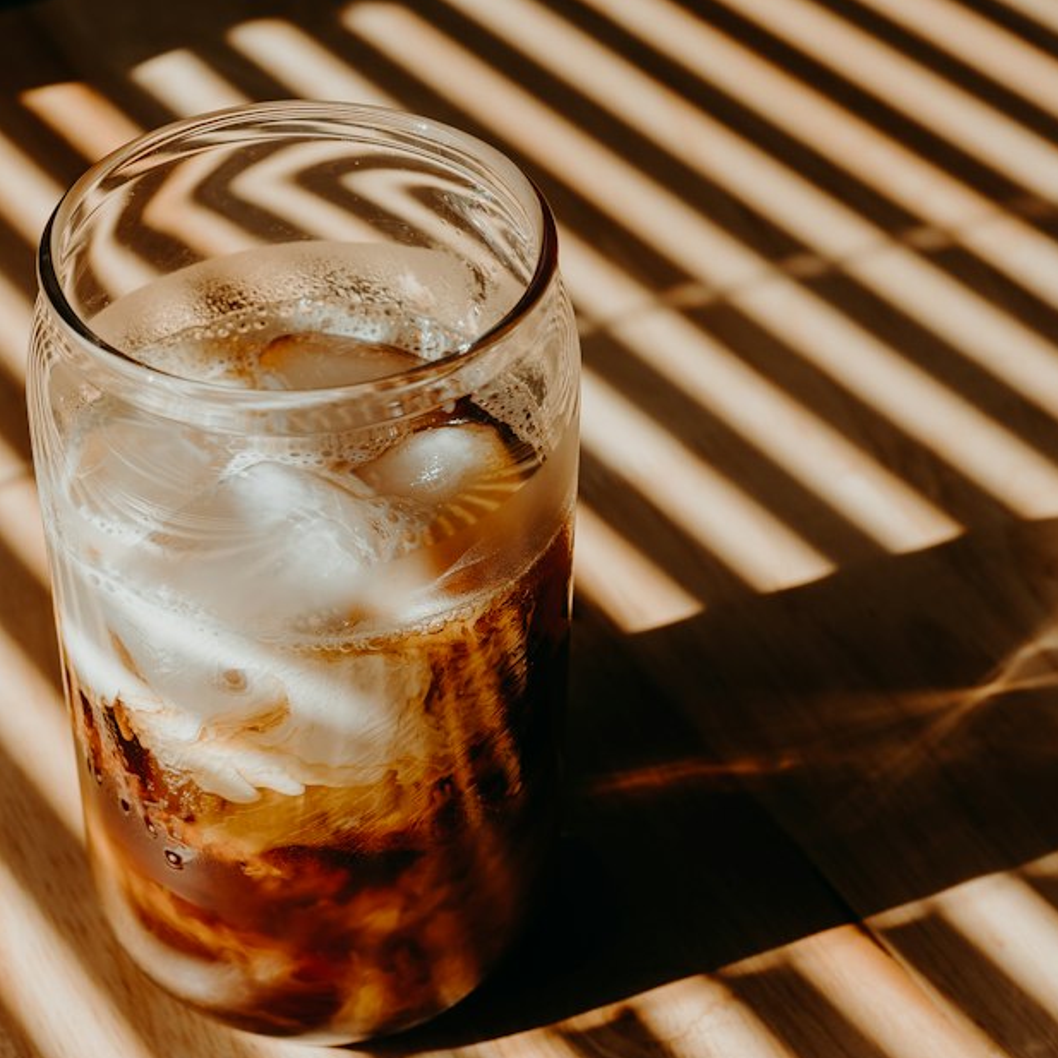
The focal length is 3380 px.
Tell me if the clear glass tumbler would slide into a 0.04 metres opening without touching the sides. Return a boolean. false
What is the maximum extent of the clear glass tumbler? Use meters. Digits only. 0.123
Estimate how far from the lens the clear glass tumbler is. Use meters. Digits only. 0.434
